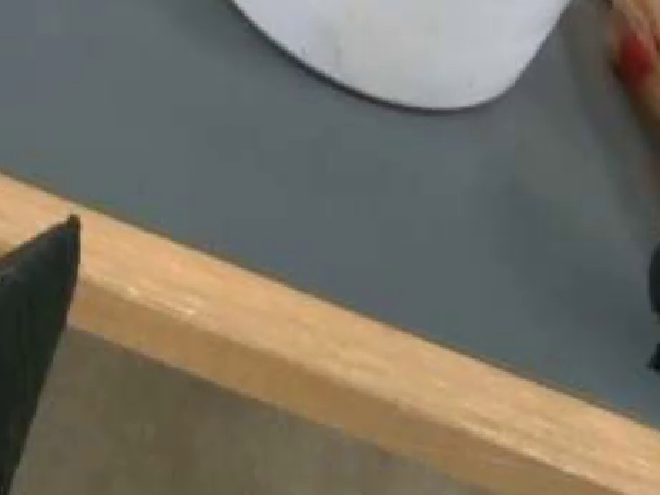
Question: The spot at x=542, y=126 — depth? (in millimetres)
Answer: 355

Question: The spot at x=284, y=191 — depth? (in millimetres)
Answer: 272

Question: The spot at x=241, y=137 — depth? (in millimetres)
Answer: 280

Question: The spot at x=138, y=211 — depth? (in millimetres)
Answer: 246

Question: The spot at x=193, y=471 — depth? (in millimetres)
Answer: 973

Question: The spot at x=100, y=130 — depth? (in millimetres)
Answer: 261

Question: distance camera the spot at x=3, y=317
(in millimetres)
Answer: 93

